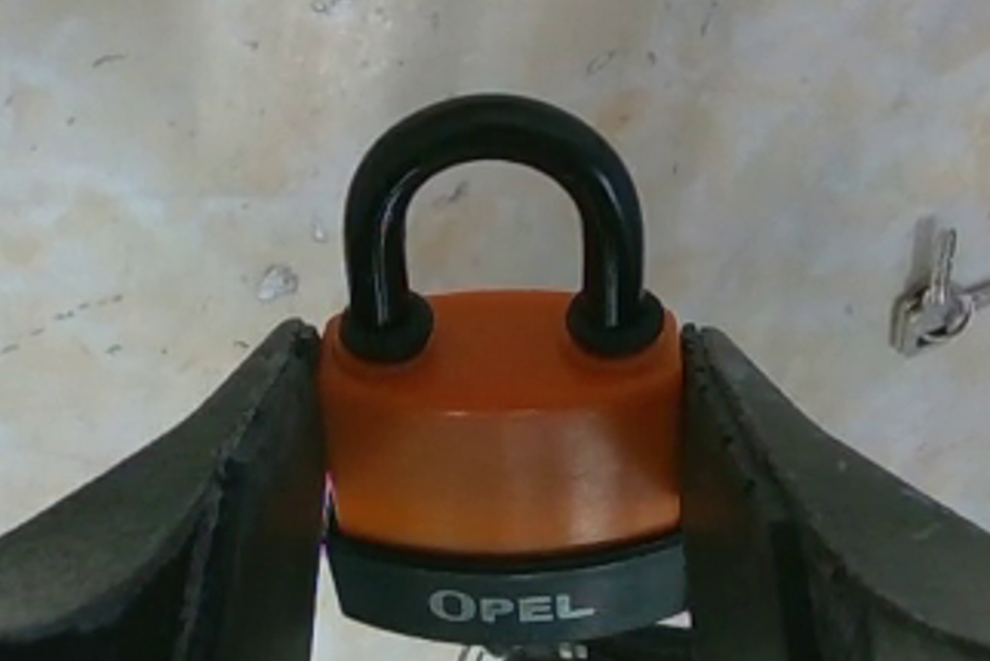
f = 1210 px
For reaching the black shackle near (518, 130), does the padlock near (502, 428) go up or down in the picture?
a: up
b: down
a: up
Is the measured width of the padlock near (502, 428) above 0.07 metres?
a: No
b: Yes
a: No
